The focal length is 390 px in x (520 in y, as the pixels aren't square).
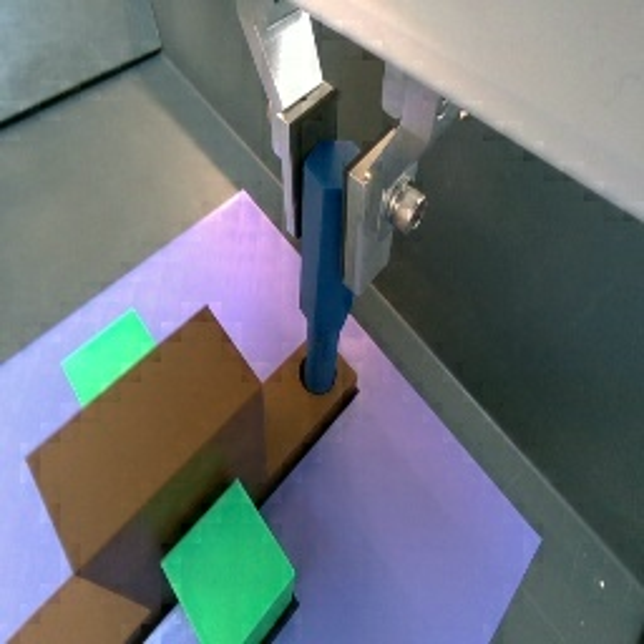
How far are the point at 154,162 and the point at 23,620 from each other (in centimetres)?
27.6

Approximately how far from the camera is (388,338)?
11.47 inches

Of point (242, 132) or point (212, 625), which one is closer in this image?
point (212, 625)

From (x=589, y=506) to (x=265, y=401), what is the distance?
20.7 cm

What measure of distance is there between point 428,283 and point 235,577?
0.205m

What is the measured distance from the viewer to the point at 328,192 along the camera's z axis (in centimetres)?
12.4

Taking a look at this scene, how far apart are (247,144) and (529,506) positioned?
31.3cm

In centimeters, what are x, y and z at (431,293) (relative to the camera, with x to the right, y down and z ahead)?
(8.2, -1.5, 27.8)

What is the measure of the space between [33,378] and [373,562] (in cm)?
18.2

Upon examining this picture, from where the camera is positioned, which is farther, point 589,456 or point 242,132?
point 242,132

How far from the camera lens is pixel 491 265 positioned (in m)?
0.243

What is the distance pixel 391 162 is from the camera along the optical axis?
0.108 metres

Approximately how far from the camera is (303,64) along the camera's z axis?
12.5 centimetres

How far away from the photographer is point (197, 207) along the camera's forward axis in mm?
330

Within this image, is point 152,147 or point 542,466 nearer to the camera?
point 542,466

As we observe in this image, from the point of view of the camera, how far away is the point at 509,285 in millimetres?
238

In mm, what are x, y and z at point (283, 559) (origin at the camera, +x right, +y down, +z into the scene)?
(-10, 57, 124)

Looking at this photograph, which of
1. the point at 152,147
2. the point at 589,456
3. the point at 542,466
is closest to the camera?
the point at 589,456

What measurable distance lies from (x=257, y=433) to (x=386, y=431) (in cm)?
8.7

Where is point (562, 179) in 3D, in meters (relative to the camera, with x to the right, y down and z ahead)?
(0.130, -0.056, 0.204)

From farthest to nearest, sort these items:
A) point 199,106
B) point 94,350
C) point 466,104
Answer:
point 199,106 > point 94,350 > point 466,104

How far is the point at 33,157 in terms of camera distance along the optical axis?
0.340 meters

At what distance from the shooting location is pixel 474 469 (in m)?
0.198
